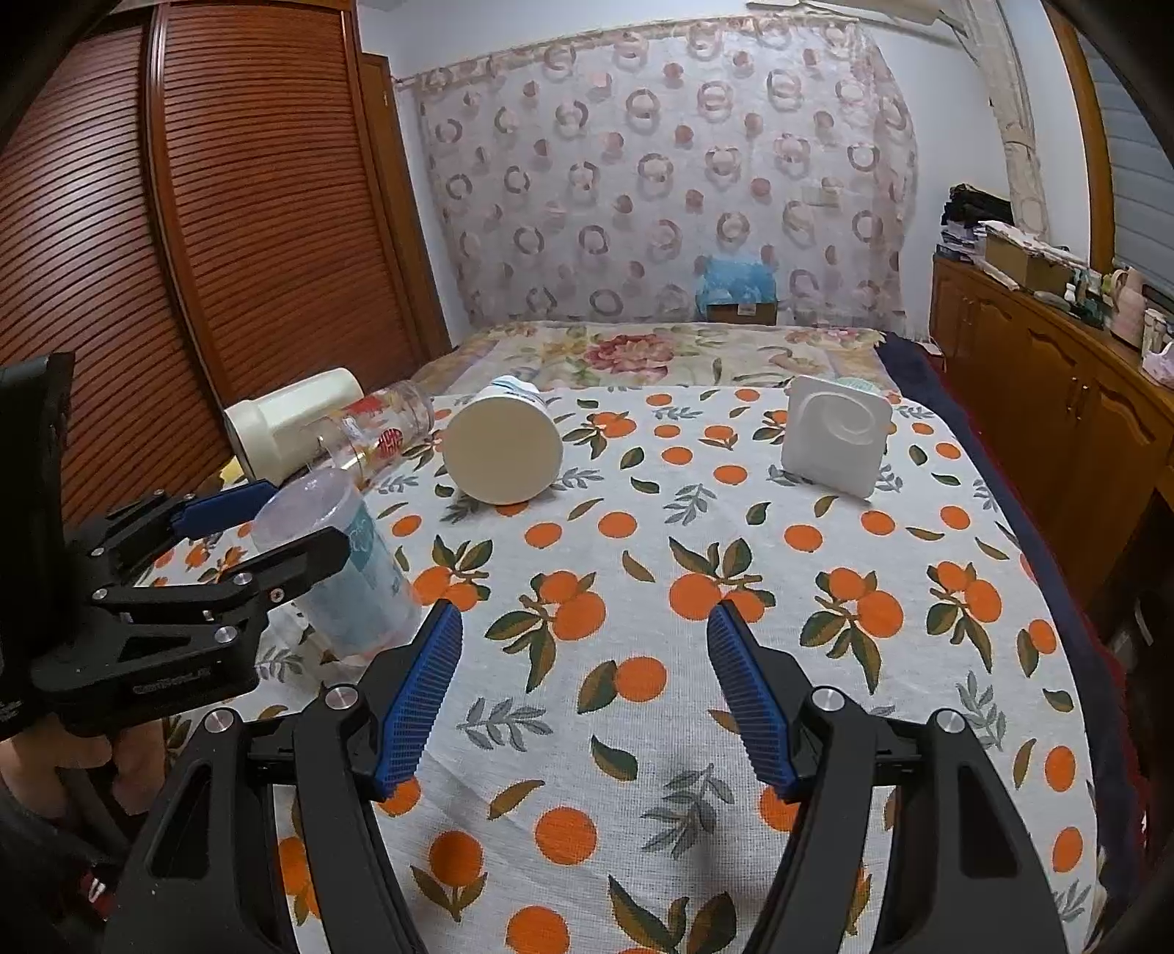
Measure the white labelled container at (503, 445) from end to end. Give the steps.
Real size ≈ 7.1 cm
Endpoints: (454, 481), (549, 413)
Size in the image = √((549 − 454)² + (481 − 413)²) = 117 px
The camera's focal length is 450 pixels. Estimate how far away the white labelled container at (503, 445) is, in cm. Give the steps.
Depth = focal length × real size / size in the image = 450 × 7.1 / 117 = 27.3 cm
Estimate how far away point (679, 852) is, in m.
0.11
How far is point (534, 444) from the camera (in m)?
0.26
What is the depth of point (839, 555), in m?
0.20
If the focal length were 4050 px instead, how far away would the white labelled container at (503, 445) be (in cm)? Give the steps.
Depth = focal length × real size / size in the image = 4050 × 7.1 / 117 = 245.8 cm
